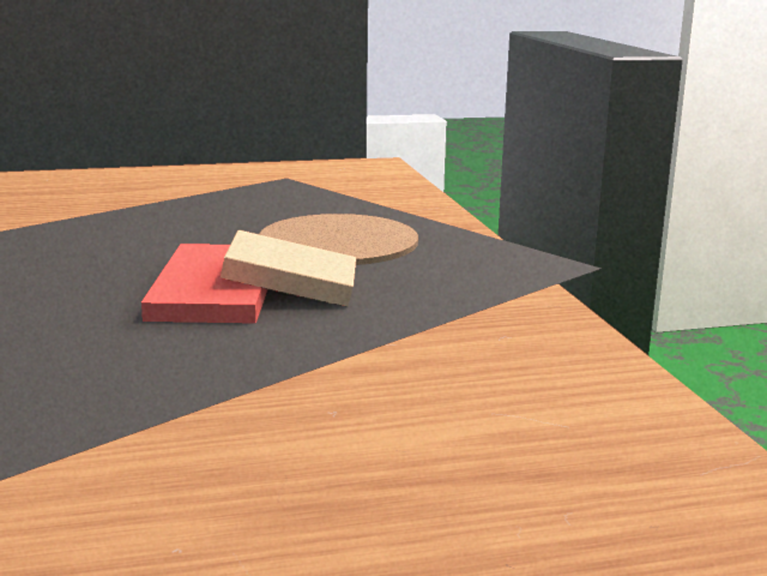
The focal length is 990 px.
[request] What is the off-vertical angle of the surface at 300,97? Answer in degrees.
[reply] 0
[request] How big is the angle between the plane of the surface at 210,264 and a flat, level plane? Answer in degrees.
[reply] 0
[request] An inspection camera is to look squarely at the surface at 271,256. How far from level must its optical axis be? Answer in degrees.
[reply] 77
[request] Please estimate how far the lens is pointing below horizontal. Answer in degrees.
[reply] 20
